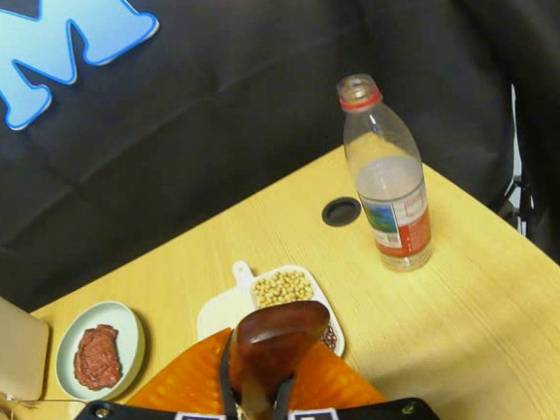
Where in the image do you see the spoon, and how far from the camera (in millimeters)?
(265, 348), 81 millimeters

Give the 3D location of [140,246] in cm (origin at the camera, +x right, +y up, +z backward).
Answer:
(-29.3, -9.1, -60.8)

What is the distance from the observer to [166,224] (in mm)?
597

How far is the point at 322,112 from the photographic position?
21.75 inches

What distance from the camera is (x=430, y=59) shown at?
47.8 centimetres

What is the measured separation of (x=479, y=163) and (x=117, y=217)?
78.5 cm

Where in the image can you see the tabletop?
(503, 348)

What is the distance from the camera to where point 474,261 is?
10.76 inches

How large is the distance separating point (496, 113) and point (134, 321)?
2.600ft

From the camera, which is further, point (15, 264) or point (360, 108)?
point (15, 264)

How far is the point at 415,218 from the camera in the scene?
25.4cm

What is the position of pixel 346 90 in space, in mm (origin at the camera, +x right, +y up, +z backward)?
(48, 93, -199)

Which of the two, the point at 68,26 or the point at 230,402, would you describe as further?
the point at 68,26

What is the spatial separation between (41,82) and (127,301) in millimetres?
455

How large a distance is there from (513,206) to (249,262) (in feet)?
2.39

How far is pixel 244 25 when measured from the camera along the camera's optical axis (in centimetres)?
43.0

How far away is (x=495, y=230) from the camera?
28.5 cm

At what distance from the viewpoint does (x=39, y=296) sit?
1.932 feet

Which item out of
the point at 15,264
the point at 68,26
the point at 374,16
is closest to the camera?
the point at 68,26
